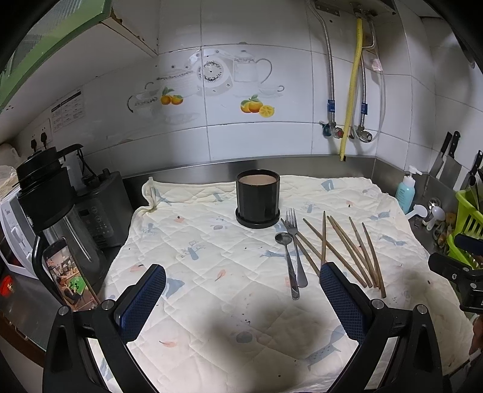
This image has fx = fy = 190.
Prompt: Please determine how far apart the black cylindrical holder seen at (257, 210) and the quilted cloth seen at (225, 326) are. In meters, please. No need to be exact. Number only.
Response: 0.26

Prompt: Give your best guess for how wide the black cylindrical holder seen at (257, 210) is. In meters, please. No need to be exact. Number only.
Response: 0.10

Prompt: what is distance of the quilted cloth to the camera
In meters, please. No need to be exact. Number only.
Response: 0.24

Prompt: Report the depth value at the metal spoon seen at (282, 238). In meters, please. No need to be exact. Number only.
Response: 0.41

